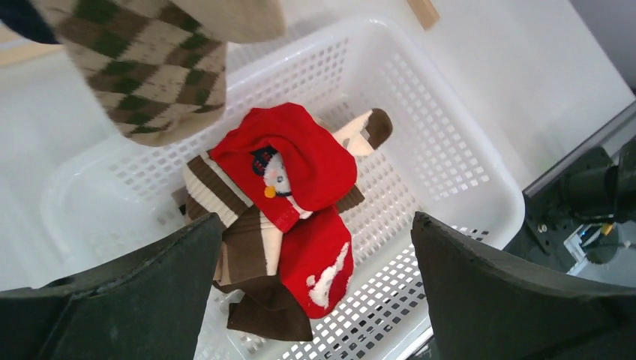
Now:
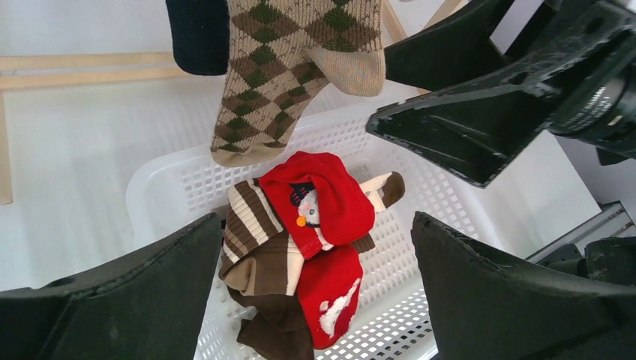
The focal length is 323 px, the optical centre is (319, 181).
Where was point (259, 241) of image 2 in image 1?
[227, 223]
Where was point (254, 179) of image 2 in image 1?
[208, 152]
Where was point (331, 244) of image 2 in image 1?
[309, 211]
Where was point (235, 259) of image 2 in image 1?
hidden
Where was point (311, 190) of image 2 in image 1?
[274, 153]
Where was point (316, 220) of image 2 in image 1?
[287, 188]
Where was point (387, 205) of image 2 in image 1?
[375, 146]
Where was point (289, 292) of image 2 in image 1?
[271, 272]
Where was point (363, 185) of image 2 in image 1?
[339, 133]
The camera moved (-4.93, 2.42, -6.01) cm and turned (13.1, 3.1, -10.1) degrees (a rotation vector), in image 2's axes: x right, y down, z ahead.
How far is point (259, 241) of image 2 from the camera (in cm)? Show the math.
Same point in image 1: (227, 223)
Lens distortion: small
Without the rotation = (227, 223) rotated by (-13.1, -3.1, 10.1) degrees = (189, 283)
Disparity in x = 189 − 259 = -70 px
Pixels from centre = 189 − 319 = -130 px
Depth = (focal length × move right − pixels from centre × move ahead) / disparity = (323 × (-4.93) − (-130) × (-6.01)) / (-70) = (-1592.39 − 781.3) / (-70) = -2373.69 / (-70) = 33.9 cm
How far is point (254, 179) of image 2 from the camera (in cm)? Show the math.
Same point in image 1: (208, 152)
Lens distortion: small
Without the rotation = (208, 152) rotated by (-13.1, -3.1, 10.1) degrees = (189, 205)
Disparity in x = 189 − 254 = -65 px
Pixels from centre = 189 − 319 = -130 px
Depth = (focal length × move right − pixels from centre × move ahead) / disparity = (323 × (-4.93) − (-130) × (-6.01)) / (-65) = (-1592.39 − 781.3) / (-65) = -2373.69 / (-65) = 36.5 cm
